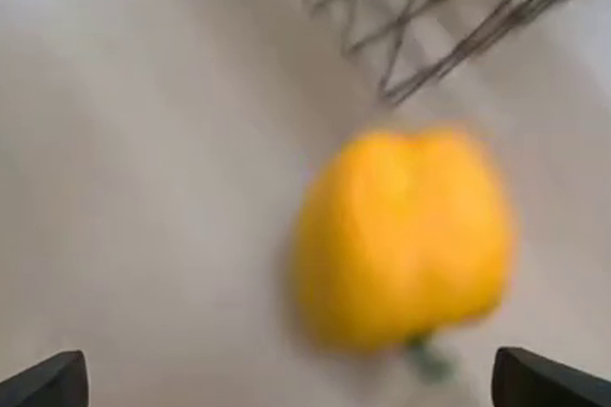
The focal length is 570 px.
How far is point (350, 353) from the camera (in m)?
0.244
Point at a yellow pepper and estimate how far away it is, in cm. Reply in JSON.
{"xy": [404, 235], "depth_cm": 18.4}
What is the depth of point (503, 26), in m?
0.277
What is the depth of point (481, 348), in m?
0.247
